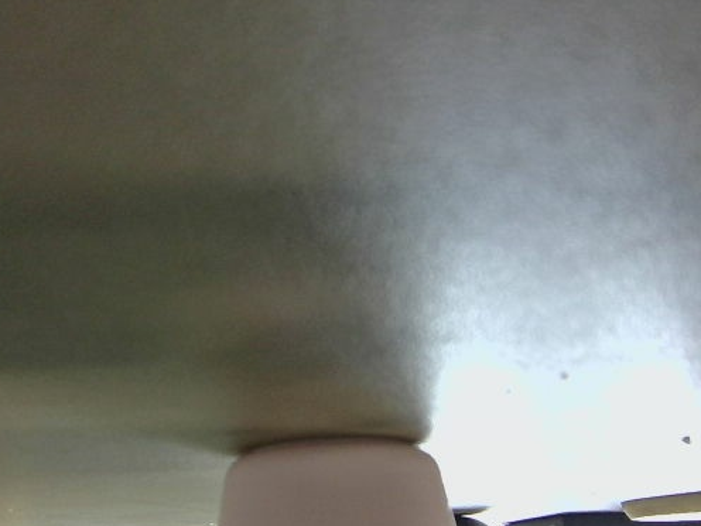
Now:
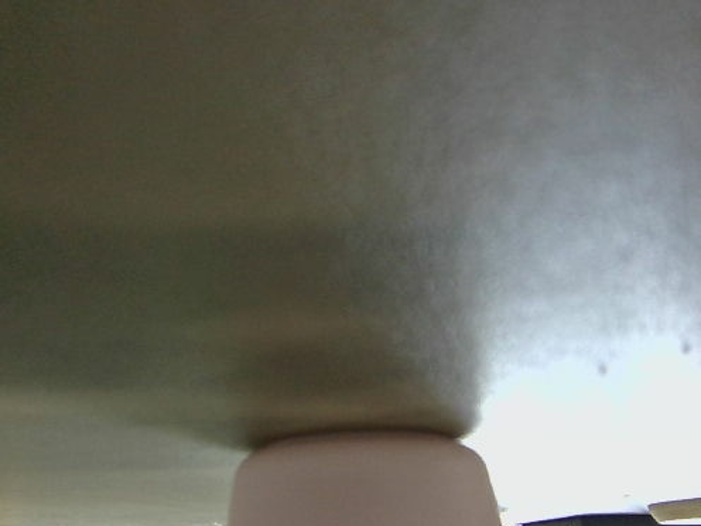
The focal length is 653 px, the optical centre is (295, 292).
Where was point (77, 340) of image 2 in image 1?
[100, 370]
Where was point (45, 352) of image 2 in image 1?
[75, 379]
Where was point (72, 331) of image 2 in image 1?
[97, 365]
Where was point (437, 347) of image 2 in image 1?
[374, 372]
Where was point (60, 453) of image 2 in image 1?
[74, 456]
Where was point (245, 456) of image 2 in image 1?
[233, 460]
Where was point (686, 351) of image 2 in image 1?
[570, 373]
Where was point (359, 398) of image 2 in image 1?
[324, 409]
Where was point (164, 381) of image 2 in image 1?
[165, 398]
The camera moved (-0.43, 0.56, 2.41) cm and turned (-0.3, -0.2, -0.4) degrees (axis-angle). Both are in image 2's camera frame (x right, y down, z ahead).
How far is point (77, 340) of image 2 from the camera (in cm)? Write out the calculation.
Match in image 1: (100, 370)
Lens distortion: small
With the camera's turn undone = (100, 370) rotated by (0.3, 0.2, 0.4) degrees = (102, 365)
Parallax in x = 102 - 77 = 25 px
Pixels from centre = 102 - 295 = -193 px
Depth = (focal length * move right - pixels from centre * move ahead) / parallax = (653 * (-0.43) - (-193) * 2.41) / 25 = (-280.79 - (-465.13)) / 25 = 184.34 / 25 = 7.4 cm
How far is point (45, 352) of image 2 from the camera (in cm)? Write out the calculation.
Match in image 1: (75, 379)
Lens distortion: small
With the camera's turn undone = (75, 379) rotated by (0.3, 0.2, 0.4) degrees = (77, 374)
Parallax in x = 77 - 45 = 32 px
Pixels from centre = 77 - 295 = -218 px
Depth = (focal length * move right - pixels from centre * move ahead) / parallax = (653 * (-0.43) - (-218) * 2.41) / 32 = (-280.79 - (-525.38)) / 32 = 244.59 / 32 = 7.6 cm
